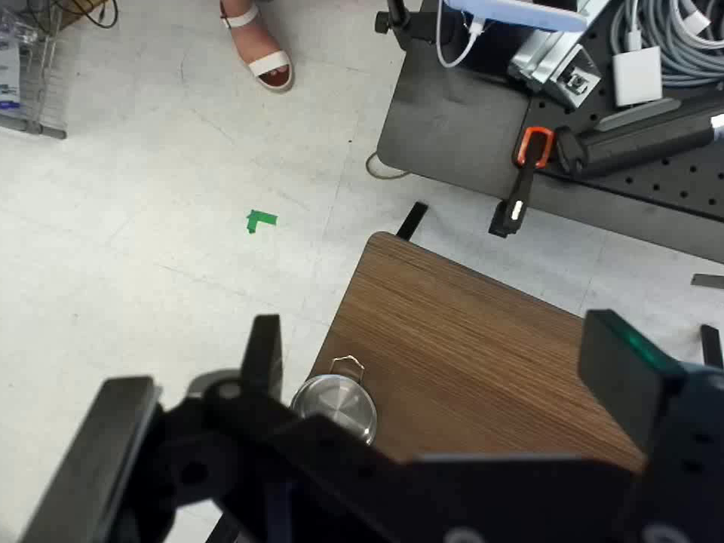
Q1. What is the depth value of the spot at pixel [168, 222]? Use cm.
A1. 152.1cm

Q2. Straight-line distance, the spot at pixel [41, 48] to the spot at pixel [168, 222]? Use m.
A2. 0.578m

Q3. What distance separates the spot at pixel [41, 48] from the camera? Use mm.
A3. 1477mm

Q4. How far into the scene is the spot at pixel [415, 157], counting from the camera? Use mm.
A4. 616mm

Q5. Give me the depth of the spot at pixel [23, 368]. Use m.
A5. 1.652m

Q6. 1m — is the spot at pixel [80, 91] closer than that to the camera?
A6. Nope

